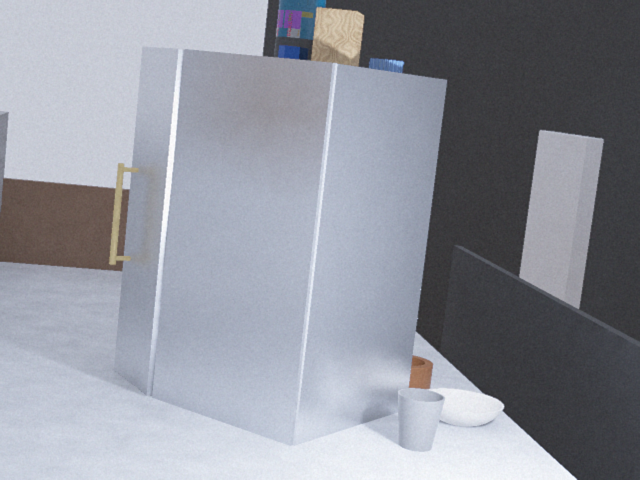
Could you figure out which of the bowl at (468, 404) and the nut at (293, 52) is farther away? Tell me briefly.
The bowl, it's more distant.

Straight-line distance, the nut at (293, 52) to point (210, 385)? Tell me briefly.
Roughly 0.52 m in a straight line.

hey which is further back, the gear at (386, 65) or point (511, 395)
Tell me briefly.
Point (511, 395) is the more distant one.

